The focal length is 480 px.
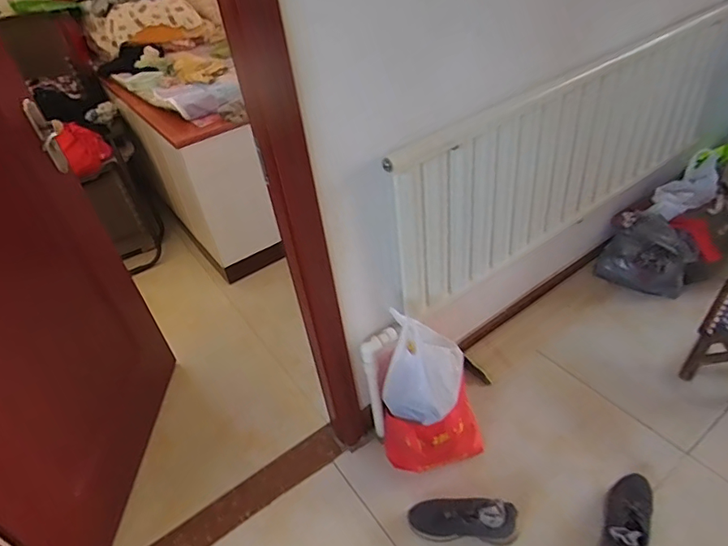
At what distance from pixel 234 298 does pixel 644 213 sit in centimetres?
184.6

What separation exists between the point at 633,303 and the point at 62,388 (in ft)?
6.635

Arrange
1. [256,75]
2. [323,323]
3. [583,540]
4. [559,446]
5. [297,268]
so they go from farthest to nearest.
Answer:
[559,446] → [583,540] → [323,323] → [297,268] → [256,75]

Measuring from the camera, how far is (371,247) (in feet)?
4.099

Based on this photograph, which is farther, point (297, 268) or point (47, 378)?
point (47, 378)

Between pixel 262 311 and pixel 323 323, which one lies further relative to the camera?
pixel 262 311

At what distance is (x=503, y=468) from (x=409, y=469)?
29.0cm

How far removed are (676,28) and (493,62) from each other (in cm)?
73.2

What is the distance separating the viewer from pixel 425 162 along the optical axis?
3.721 feet

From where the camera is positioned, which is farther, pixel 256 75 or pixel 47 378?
pixel 47 378

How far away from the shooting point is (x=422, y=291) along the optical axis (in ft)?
4.501

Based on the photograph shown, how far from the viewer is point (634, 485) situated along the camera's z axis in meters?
1.366

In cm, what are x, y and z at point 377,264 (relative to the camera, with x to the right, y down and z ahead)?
(3.6, -2.5, 127.2)

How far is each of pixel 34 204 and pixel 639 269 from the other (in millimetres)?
2136

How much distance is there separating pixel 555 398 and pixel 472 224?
29.45 inches

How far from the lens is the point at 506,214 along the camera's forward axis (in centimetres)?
146.6

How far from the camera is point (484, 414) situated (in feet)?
5.385

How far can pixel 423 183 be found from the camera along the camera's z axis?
1.162 meters

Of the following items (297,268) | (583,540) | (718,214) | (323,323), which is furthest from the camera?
(718,214)

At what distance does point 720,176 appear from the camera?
88.55 inches

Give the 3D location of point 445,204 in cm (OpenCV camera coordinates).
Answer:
(21.3, -17.9, 125.9)

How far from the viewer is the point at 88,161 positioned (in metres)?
2.453

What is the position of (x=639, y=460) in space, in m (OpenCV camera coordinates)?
(0.813, 0.554, 1.452)
